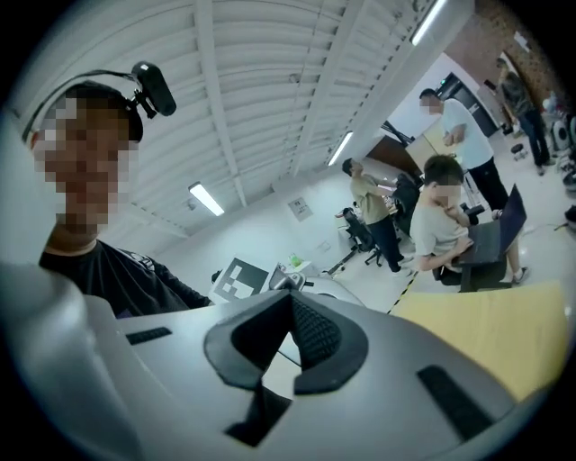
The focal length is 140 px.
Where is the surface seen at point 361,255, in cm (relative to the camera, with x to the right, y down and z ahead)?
(182.6, 76.5, 319.4)

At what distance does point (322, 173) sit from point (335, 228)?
1841 mm

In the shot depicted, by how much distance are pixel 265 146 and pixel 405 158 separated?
6013 millimetres

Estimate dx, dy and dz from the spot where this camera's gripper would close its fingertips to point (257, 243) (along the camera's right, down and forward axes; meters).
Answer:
(-0.804, 0.411, 3.273)

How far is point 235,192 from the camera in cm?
309.5

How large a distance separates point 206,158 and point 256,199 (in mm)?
1971

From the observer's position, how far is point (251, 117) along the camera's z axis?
157.8 centimetres

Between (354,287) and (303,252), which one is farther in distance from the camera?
(303,252)

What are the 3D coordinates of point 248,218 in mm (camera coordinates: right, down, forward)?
(-1089, -186, 3525)

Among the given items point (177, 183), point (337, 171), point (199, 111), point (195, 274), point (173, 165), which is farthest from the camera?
point (337, 171)

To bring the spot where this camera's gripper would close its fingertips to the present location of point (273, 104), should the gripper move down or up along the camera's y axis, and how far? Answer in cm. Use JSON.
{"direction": "up", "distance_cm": 175.7}

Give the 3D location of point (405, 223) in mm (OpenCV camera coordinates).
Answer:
(799, -11, 773)

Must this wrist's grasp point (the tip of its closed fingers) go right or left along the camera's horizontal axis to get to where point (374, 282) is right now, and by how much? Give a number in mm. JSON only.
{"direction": "right", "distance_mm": 1388}

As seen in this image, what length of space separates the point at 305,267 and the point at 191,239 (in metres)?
3.04

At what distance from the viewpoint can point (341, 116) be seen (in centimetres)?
245.9

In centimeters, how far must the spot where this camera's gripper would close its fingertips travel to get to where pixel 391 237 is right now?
203.9

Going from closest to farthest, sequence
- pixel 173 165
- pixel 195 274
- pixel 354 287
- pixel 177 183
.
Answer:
pixel 173 165 → pixel 177 183 → pixel 354 287 → pixel 195 274

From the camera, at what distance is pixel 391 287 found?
1525mm

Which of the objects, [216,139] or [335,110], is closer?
[216,139]

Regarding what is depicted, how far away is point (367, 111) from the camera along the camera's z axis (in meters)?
2.34

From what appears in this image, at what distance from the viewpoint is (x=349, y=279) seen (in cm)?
252.5

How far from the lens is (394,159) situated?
475.2 cm

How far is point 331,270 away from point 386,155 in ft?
17.62

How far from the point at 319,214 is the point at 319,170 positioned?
155.5cm

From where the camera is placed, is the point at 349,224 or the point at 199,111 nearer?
the point at 199,111

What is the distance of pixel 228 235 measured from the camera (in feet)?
10.96

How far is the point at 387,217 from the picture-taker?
1.57 metres
